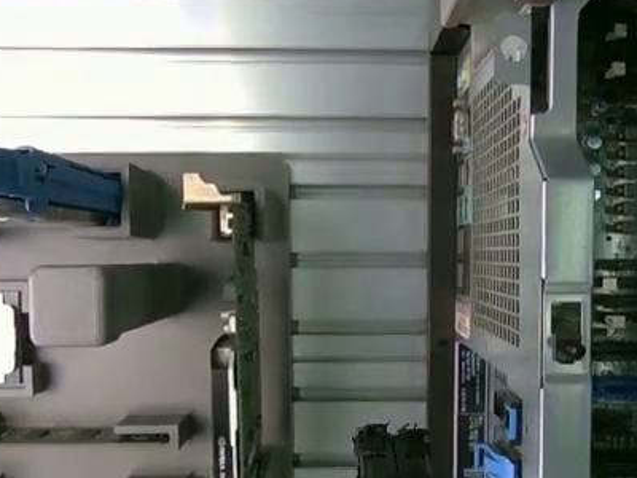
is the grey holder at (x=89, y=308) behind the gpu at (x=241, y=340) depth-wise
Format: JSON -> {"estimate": false}
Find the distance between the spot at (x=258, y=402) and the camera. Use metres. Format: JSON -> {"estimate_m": 0.331}
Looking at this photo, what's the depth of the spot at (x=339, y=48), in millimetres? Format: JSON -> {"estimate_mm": 370}
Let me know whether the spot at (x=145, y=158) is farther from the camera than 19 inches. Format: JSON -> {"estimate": false}
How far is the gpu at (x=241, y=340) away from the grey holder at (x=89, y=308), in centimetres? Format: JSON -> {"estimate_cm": 8.4}
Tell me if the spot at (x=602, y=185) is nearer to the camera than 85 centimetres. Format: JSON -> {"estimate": true}
